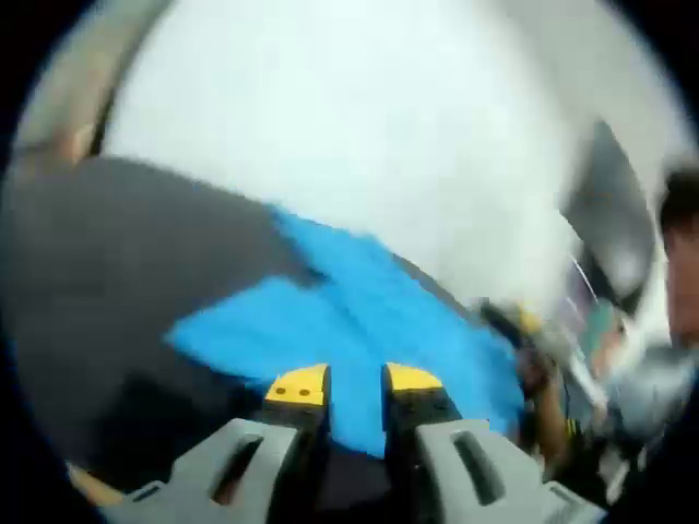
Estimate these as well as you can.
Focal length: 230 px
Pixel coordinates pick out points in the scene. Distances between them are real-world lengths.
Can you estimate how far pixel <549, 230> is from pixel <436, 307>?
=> 164.2cm.
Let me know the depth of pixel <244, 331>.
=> 17.1cm.
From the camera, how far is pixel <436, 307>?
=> 52.4cm.
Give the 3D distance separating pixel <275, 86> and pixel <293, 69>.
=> 7.7cm.
